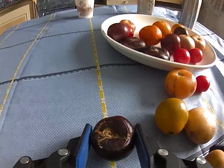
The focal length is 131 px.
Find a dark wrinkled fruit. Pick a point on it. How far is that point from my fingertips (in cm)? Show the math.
Where the fingertips would meet: pixel (112, 129), depth ≈ 13.1 cm
Dark wrinkled fruit: pixel (112, 138), depth ≈ 10.4 cm
Forward = object depth - fingertip depth = 10.4 - 13.1 = -2.7 cm
Right of the fingertips ≈ 0.0 cm
Down from the fingertips ≈ 0.1 cm
Total distance = √(forward² + right² + down²) = √((-2.7)² + 0.0² + 0.1²) = 2.7 cm
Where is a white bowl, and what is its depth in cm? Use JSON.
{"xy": [157, 60], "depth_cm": 16.4}
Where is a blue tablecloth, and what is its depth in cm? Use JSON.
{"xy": [47, 87], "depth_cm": 17.5}
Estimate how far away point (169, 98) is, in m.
0.127
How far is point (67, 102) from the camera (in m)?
0.160
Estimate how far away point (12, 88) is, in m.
0.172
